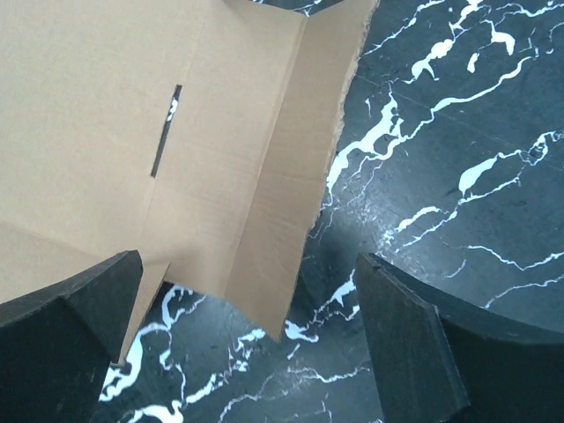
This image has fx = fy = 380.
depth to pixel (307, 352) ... 9.1 inches
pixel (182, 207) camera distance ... 9.3 inches
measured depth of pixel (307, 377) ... 9.1 inches
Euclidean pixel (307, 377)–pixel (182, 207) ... 5.1 inches
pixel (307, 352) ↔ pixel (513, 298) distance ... 4.8 inches
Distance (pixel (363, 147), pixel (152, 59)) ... 5.6 inches
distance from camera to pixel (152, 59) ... 9.4 inches
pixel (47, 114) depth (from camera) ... 9.6 inches
